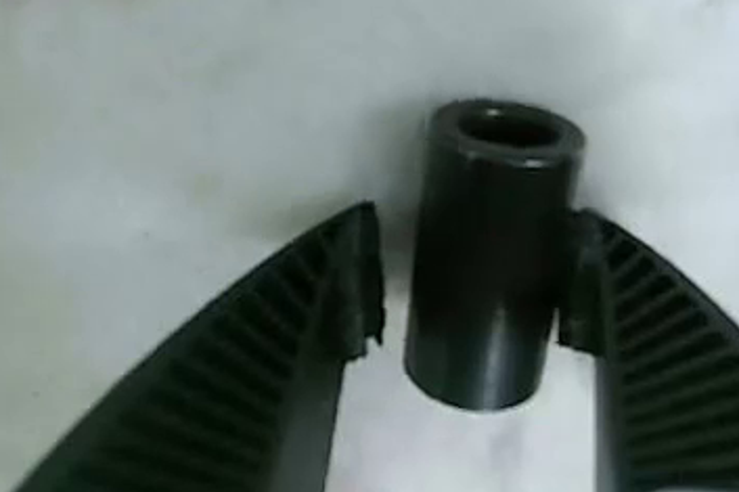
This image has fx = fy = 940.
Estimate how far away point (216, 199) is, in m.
0.138
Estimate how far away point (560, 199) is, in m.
0.119
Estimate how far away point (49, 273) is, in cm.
14.1
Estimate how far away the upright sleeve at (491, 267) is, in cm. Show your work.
Physical span ≈ 4.3 cm
Edge pixels: (478, 412), (508, 101)
Span in pixels = √((508 - 478)² + (412 - 101)²) = 312 px
Distance from the camera = focal length · physical span / span in pixels = 940 · 4.3 / 312 = 13.0 cm
